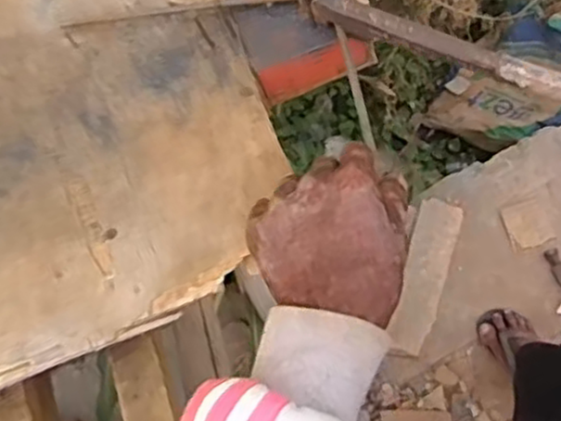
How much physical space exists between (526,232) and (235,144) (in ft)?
3.511

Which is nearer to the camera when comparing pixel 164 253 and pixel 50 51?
pixel 164 253

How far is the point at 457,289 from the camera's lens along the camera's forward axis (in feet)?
4.683

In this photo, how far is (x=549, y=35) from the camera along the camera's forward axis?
5.953 ft

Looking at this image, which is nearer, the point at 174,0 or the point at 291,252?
the point at 291,252

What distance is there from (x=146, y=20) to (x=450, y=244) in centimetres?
101.1

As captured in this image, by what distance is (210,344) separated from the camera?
805mm

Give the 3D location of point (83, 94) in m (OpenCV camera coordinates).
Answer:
(-0.149, -0.090, 0.571)

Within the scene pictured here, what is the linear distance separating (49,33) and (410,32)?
28.7 cm

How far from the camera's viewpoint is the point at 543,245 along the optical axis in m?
1.435

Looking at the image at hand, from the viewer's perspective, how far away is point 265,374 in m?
0.386

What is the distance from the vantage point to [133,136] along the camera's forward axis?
556mm

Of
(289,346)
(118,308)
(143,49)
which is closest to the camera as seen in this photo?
(289,346)

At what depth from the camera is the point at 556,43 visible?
1.818 metres

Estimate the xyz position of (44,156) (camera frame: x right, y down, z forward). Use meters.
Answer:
(-0.172, -0.042, 0.558)

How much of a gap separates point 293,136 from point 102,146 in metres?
1.382

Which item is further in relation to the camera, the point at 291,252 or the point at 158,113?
the point at 158,113

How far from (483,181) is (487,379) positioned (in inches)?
16.30

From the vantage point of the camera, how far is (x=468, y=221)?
1477 mm

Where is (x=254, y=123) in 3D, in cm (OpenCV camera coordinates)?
(-1.9, -6.5, 53.9)

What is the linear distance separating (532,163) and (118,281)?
119.6 centimetres

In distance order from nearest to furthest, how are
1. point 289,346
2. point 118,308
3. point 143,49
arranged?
point 289,346
point 118,308
point 143,49

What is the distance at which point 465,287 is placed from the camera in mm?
1427
